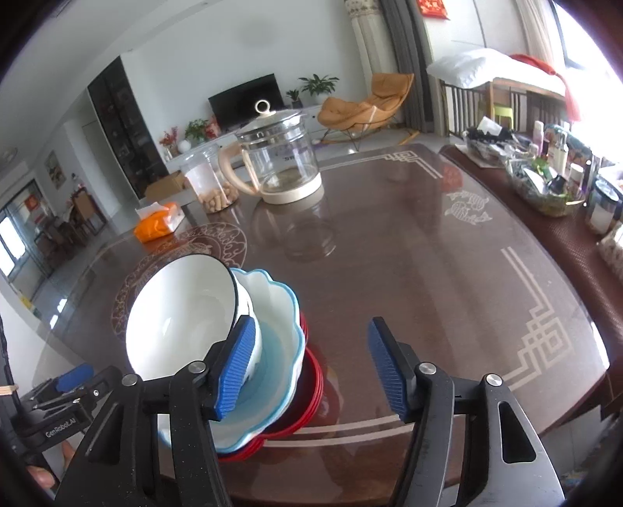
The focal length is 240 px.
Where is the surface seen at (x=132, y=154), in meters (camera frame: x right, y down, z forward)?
(-2.565, -1.514, 2.574)

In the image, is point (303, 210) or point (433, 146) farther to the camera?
point (433, 146)

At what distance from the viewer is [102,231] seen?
3108 mm

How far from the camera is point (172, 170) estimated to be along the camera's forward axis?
2.774m

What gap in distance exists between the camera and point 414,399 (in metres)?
0.063

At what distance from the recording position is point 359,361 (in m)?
0.224

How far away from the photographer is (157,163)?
272.2 centimetres

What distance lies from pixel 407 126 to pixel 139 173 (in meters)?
3.673

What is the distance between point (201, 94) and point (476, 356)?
335.6cm

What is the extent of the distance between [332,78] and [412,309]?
290.5cm

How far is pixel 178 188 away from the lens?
2.625 meters

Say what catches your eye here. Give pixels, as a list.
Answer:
- basket [545, 187]

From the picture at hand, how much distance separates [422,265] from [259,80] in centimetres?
293.9

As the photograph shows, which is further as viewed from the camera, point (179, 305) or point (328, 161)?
point (328, 161)

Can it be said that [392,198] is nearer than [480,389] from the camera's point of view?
No

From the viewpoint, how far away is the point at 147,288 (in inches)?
7.00

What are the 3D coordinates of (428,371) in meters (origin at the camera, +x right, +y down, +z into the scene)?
(0.042, 0.040, 0.070)

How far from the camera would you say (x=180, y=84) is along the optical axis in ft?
7.022
